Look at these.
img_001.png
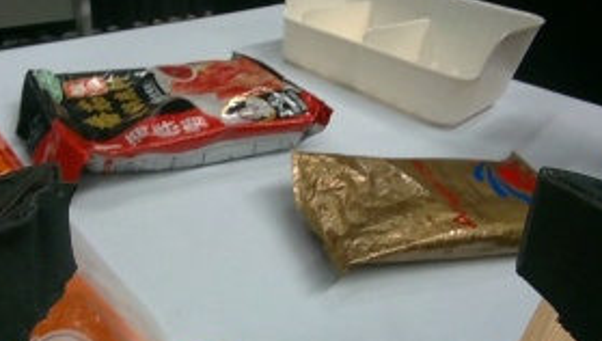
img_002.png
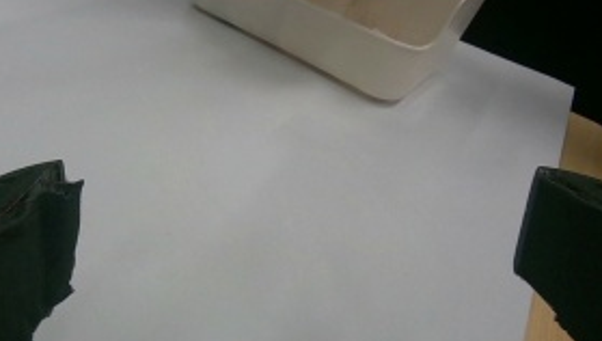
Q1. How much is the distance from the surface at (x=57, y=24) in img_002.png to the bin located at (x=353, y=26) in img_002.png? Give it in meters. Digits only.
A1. 0.216

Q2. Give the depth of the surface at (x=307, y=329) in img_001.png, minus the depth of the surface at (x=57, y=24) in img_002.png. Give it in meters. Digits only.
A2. -0.103

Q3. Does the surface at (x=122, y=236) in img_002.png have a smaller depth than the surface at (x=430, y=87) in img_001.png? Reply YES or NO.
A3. YES

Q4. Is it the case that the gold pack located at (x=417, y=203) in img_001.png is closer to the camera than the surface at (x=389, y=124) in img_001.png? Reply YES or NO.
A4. YES

